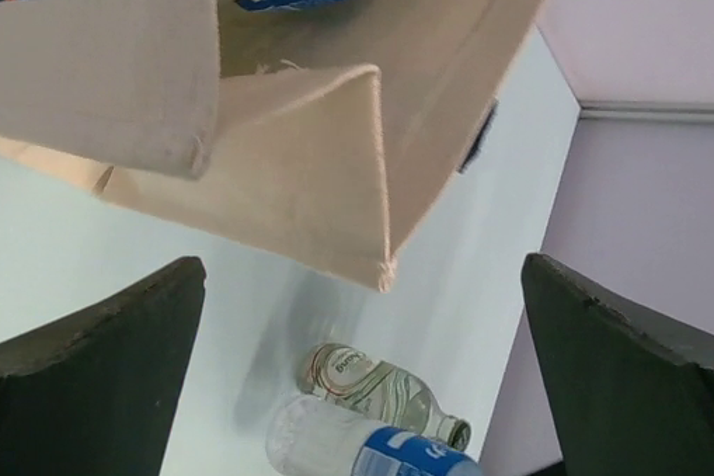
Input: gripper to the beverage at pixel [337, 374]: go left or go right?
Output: left
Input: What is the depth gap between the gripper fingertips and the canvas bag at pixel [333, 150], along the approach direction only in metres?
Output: 0.048
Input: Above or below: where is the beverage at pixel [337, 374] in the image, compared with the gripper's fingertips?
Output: below
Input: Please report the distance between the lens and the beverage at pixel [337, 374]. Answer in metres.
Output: 0.491
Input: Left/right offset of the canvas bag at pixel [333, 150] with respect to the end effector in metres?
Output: left 0.010
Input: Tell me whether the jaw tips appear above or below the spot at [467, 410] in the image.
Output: above
